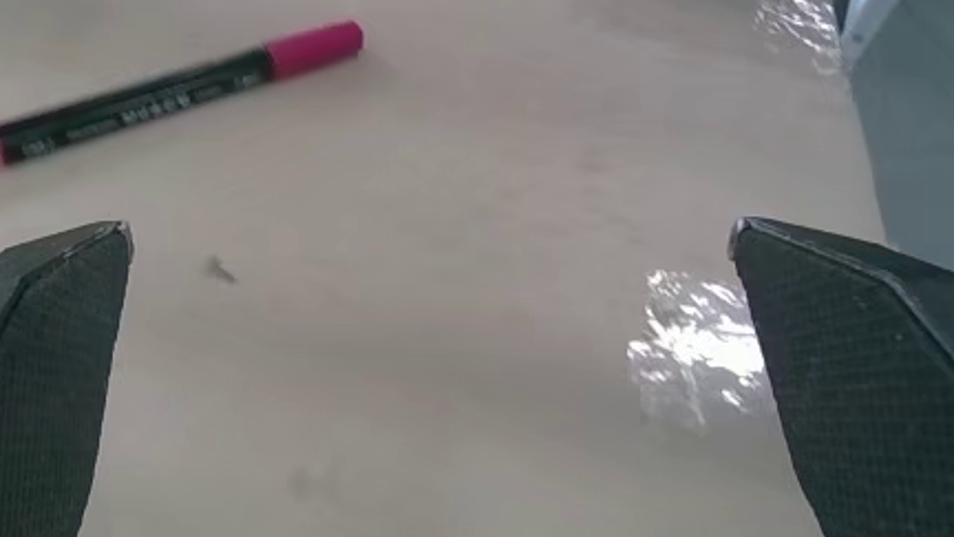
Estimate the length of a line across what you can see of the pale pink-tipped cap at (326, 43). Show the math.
Physical size ≈ 3.0 cm
Edge pixels: (273, 62), (363, 31)
Size in the image = √((363 − 273)² + (62 − 31)²) = 95 px
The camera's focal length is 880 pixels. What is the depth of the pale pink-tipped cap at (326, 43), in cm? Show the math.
Depth = focal length × physical size / size in the image = 880 × 3.0 / 95 = 27.8 cm
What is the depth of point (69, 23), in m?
0.269
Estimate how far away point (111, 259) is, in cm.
9.2
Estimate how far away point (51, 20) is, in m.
0.269
